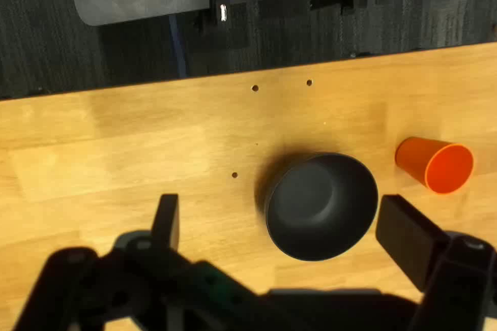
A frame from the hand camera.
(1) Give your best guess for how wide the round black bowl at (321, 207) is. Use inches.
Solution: Around 6.8 inches, I'd say.
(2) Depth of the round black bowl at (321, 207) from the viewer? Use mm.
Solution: That's 605 millimetres.
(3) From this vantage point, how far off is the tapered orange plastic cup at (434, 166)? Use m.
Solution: It's 0.597 metres away.
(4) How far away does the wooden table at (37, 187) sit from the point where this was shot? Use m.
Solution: Looks like 0.527 metres.
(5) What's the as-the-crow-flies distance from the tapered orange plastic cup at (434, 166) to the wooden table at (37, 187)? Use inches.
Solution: Around 23.9 inches.
